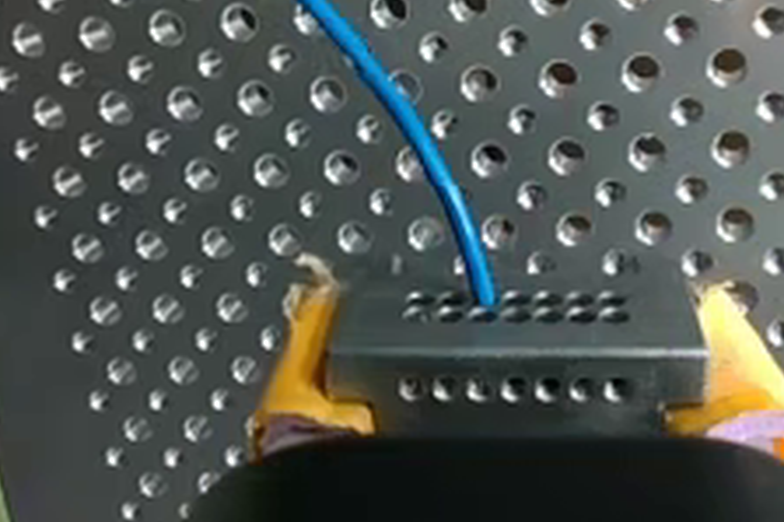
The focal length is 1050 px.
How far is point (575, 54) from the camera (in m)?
0.252
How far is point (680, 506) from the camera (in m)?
0.087
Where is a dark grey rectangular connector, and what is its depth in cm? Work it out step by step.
Pixel: (561, 362)
Opposite edges: (330, 350), (705, 350)
Apparent size = 705 − 330 = 375 px
Physical size ≈ 4.3 cm
Distance from the camera = focal length × physical size ÷ apparent size = 1050 × 4.3 ÷ 375 = 12.0 cm
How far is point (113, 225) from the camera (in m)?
0.296
